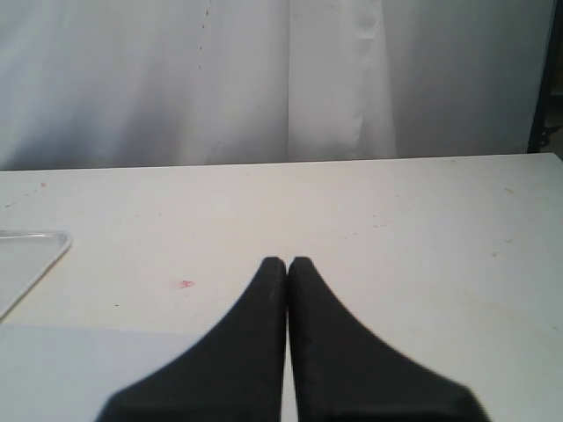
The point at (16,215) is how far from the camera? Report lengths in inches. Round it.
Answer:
23 in
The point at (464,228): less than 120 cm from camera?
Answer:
Yes
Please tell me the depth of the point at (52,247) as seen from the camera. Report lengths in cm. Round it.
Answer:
52 cm
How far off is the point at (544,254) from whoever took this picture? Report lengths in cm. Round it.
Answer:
45 cm
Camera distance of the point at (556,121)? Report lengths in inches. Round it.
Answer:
30 in
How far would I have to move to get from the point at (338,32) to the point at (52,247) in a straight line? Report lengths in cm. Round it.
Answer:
48 cm
